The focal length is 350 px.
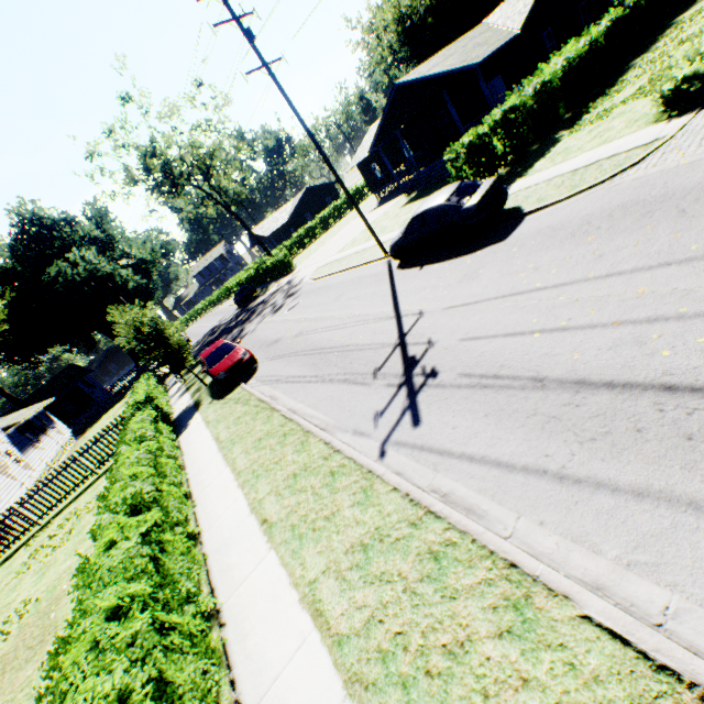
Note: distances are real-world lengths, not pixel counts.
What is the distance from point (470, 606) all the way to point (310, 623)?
2085 millimetres

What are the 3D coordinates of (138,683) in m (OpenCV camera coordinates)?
(-2.05, 3.17, 3.37)

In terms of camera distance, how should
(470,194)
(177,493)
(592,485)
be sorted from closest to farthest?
(592,485) < (177,493) < (470,194)

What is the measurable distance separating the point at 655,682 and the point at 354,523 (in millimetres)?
3430

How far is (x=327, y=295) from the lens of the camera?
18.5 meters

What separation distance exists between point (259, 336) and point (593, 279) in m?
17.7

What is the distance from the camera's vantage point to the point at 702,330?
14.2ft

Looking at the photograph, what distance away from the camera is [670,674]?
2.42 metres

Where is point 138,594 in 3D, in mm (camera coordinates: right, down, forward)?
(-2778, 3149, 4570)

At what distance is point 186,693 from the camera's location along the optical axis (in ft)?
12.1

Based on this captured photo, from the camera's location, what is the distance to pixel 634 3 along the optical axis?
1969 centimetres

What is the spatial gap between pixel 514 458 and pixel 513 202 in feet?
33.6

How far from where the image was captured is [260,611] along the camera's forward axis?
4973 millimetres

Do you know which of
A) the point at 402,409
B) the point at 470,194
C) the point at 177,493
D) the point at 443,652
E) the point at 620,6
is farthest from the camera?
the point at 620,6

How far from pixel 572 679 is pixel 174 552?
6083 millimetres

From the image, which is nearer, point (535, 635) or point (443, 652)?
point (535, 635)

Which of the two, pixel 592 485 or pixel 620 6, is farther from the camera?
pixel 620 6

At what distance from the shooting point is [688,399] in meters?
3.83

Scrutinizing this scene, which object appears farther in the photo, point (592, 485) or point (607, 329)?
point (607, 329)

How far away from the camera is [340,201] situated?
53.3m

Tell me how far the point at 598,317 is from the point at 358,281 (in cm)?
1220

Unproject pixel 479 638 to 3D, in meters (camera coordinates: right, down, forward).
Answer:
(1.16, 2.62, 3.22)

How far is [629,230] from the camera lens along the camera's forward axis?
269 inches
